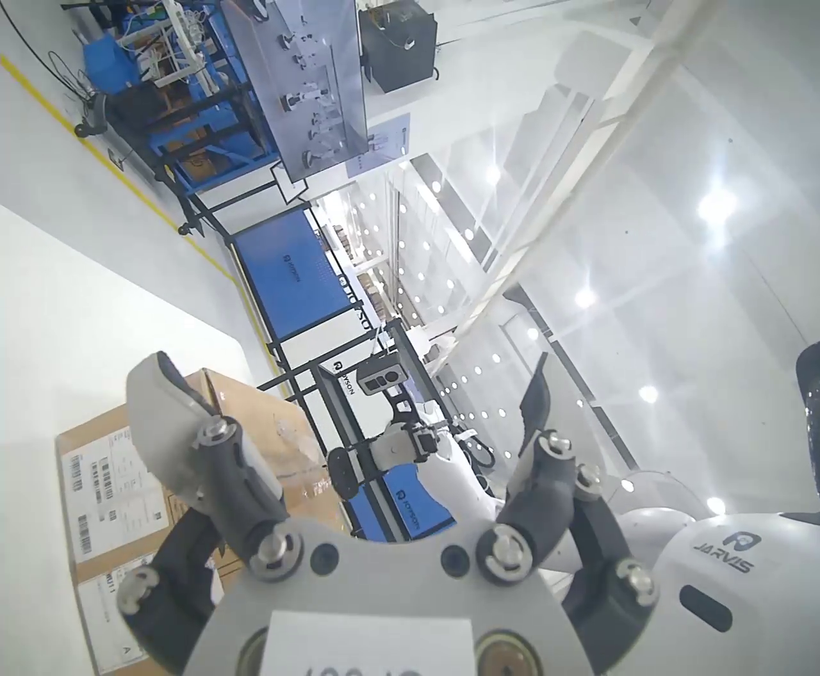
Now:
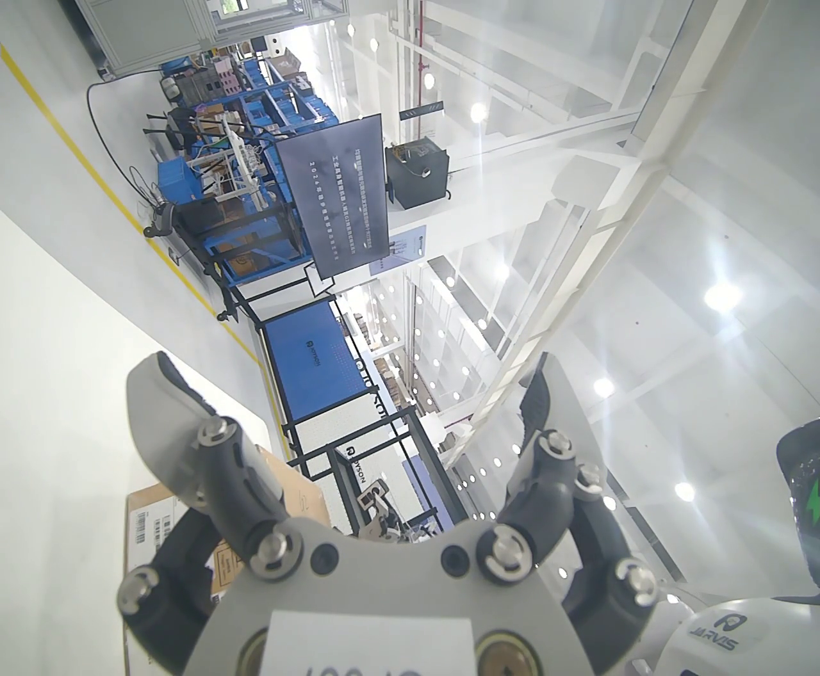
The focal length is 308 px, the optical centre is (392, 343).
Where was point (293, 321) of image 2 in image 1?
[266, 234]
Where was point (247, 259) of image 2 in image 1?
[203, 160]
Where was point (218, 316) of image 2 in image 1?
[179, 230]
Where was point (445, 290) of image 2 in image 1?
[431, 197]
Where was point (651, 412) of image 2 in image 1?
[628, 322]
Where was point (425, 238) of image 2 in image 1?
[408, 130]
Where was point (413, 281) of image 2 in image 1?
[396, 186]
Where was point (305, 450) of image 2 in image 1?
[292, 366]
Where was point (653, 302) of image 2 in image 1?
[646, 209]
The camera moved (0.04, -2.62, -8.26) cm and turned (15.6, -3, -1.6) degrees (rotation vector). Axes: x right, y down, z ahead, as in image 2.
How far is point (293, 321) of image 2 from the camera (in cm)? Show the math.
Match in image 1: (266, 234)
Lens distortion: small
With the camera's turn undone = (266, 234) rotated by (-15.6, 3, 1.6) degrees = (293, 320)
Shift in y = 320 - 321 = -1 px, too small to triangulate
Estimated depth ≈ 405.1 cm
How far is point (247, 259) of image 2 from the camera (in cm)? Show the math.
Match in image 1: (203, 160)
Lens distortion: small
With the camera's turn undone = (203, 160) rotated by (-15.6, 3, 1.6) degrees = (247, 259)
Shift in x = 247 - 247 = 0 px, too small to triangulate
Estimated depth ≈ 332.8 cm
